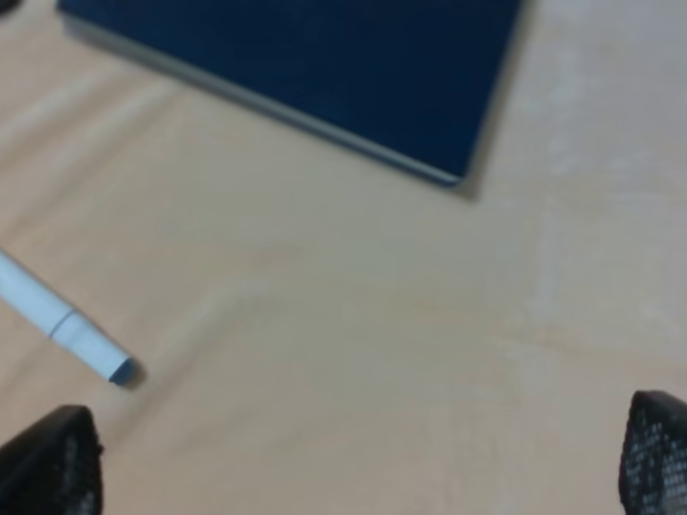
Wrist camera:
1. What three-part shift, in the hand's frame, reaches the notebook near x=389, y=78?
Right 28 mm, up 29 mm, forward 262 mm.
